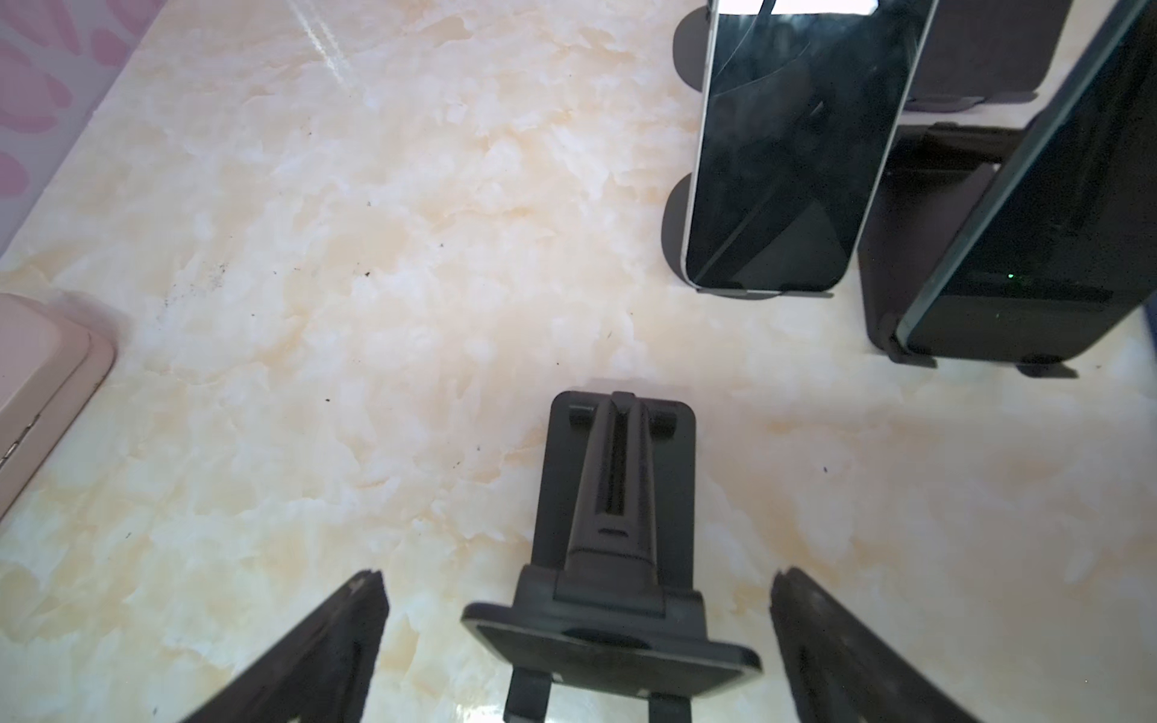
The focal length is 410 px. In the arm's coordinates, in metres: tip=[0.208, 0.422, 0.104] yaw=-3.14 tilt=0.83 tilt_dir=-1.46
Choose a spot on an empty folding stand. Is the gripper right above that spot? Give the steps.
Empty folding stand: at (610, 550)
Spot straight below the gripper: (575, 587)
Offset right in the picture ≈ 0.009 m
Offset up in the picture ≈ 0.007 m
Picture right, in the arm's axes = (cos(yaw), sin(yaw)) = (cos(-3.14), sin(-3.14)) = (-1.000, -0.002)
Picture up, in the arm's axes = (-sin(yaw), cos(yaw)) = (0.002, -1.000)
Move = offset right × picture right + offset up × picture up = 0.009 × (-1.000, -0.002) + 0.007 × (0.002, -1.000) = (-0.009, -0.007) m
New position = tip + move = (0.208, 0.422) + (-0.009, -0.007) = (0.199, 0.415) m
Length of the move = √((-0.009)² + (-0.007)²) = 0.011 m
Lined up (within 0.02 m)? 0.011 < 0.02, so yes
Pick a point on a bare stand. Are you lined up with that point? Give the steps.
Bare stand: at (616, 500)
Spot straight below the gripper: (575, 587)
Offset right in the picture ≈ 0.011 m
Offset up in the picture ≈ 0.021 m
Picture right, in the arm's axes = (cos(yaw), sin(yaw)) = (cos(-3.14), sin(-3.14)) = (-1.000, -0.002)
Picture up, in the arm's axes = (-sin(yaw), cos(yaw)) = (0.002, -1.000)
Move = offset right × picture right + offset up × picture up = 0.011 × (-1.000, -0.002) + 0.021 × (0.002, -1.000) = (-0.011, -0.021) m
New position = tip + move = (0.208, 0.422) + (-0.011, -0.021) = (0.197, 0.401) m
Length of the move = √((-0.011)² + (-0.021)²) = 0.024 m
Lined up (within 0.02 m)? 0.024 ≥ 0.02, so no
